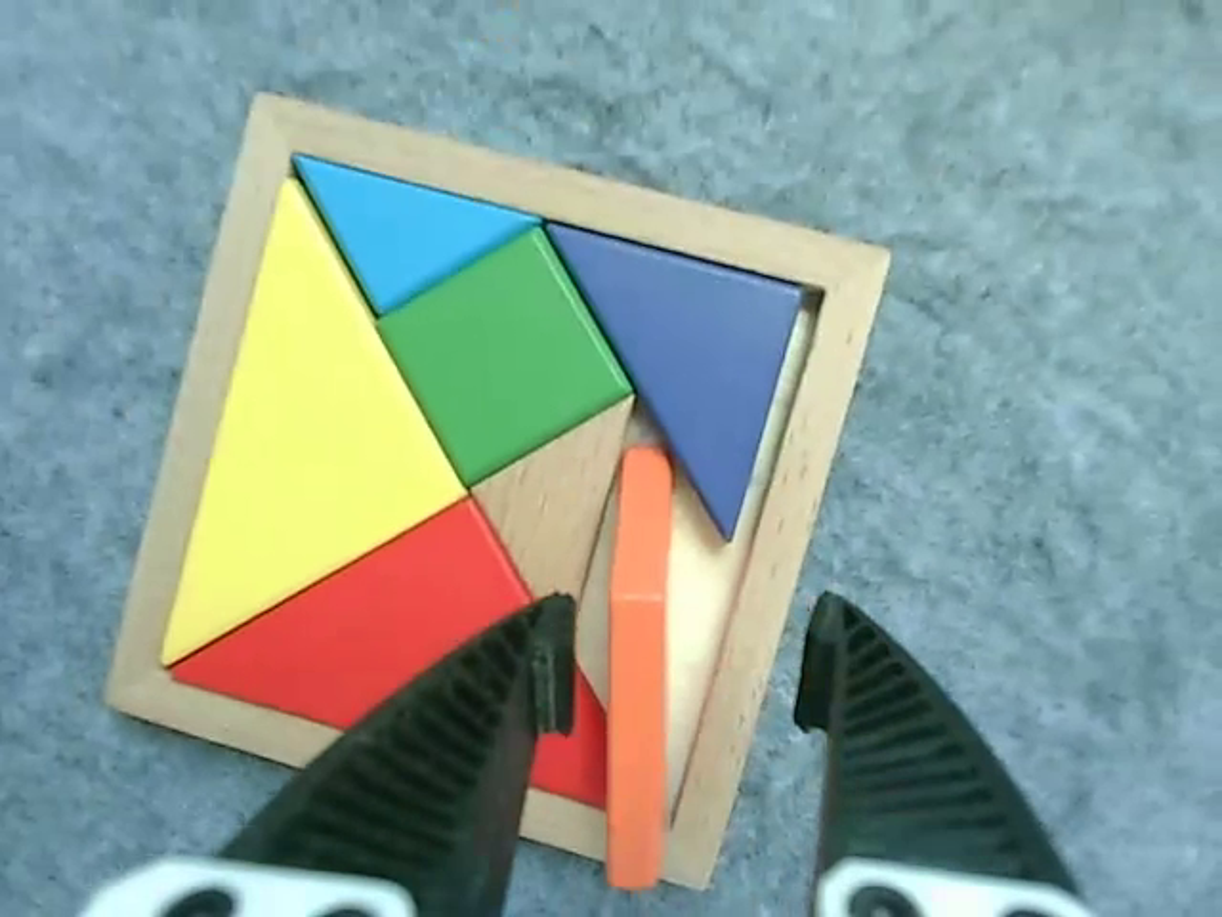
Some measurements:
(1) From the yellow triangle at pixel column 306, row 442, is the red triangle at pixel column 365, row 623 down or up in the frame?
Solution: Down
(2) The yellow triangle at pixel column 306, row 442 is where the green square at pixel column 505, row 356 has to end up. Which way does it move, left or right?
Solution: Left
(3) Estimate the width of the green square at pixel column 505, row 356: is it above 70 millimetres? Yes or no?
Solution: No
